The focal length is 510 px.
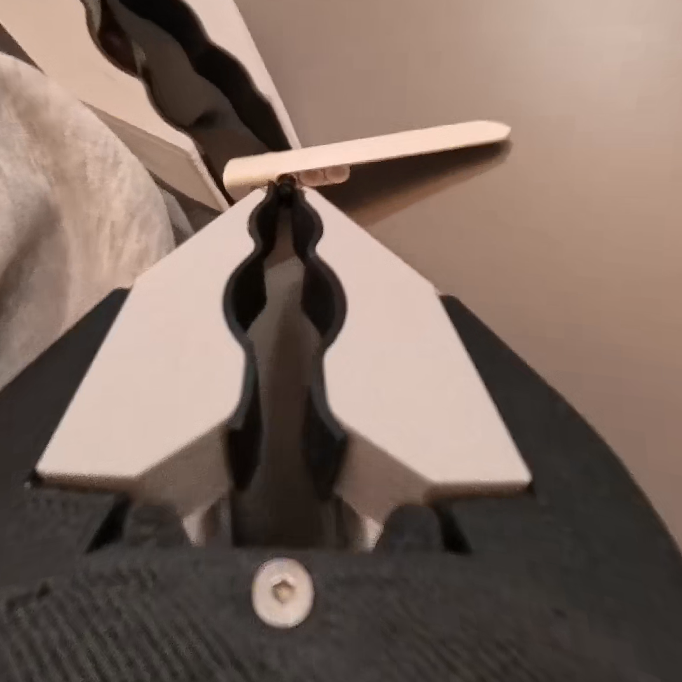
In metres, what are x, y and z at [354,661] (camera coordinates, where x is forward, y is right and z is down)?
(0.053, 0.001, 0.027)

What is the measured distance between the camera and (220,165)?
189mm

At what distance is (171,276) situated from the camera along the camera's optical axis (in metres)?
0.09

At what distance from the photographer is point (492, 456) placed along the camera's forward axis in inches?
2.89

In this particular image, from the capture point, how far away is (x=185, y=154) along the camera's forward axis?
14.3cm

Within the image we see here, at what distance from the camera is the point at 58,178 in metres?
0.12

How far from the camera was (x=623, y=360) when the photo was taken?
0.13 m

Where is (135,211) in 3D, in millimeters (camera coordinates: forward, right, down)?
(124, -54, -34)

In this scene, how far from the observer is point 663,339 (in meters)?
0.13

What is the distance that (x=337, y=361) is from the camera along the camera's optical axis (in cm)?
8.3

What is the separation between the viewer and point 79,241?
12.5 cm
